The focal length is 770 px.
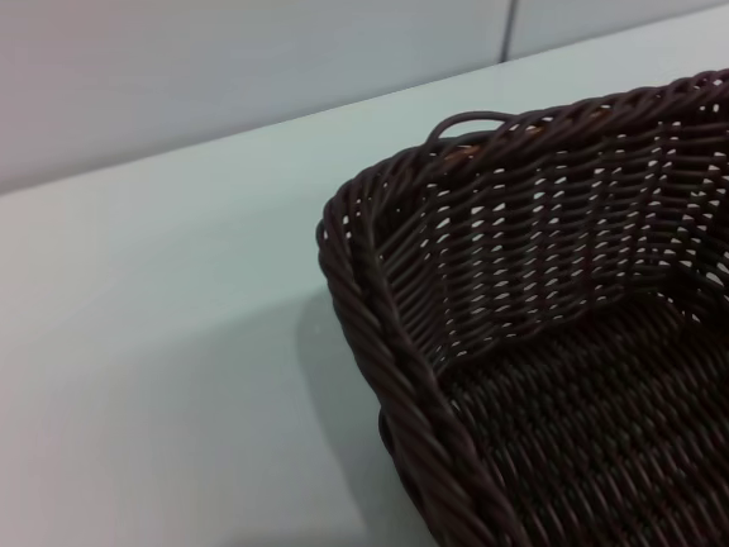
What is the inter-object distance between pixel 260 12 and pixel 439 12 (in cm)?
12.1

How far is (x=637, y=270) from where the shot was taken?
15.99 inches

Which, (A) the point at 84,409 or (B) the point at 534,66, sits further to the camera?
(B) the point at 534,66

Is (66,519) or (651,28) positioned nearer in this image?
(66,519)

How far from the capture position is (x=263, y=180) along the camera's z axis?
0.465 m

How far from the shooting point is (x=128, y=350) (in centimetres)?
38.6

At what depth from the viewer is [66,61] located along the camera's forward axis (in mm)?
408

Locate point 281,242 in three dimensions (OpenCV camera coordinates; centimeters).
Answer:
(-4.7, -1.8, 43.2)

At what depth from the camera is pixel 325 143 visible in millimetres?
485

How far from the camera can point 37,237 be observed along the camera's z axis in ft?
1.426

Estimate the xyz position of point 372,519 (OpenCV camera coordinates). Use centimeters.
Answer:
(0.3, 10.5, 33.1)

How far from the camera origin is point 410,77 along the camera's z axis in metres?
0.523

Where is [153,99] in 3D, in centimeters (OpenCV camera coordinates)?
(-12.4, -10.3, 45.3)

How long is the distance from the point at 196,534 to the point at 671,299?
26.8 cm

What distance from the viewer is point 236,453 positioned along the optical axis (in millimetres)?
350

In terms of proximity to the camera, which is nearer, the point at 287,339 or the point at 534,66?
the point at 287,339

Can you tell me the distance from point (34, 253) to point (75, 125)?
7.7cm

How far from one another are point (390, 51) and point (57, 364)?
0.283m

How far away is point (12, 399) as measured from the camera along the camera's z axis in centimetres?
36.9

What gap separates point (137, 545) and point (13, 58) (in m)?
0.249

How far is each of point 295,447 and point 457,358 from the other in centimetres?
9.4
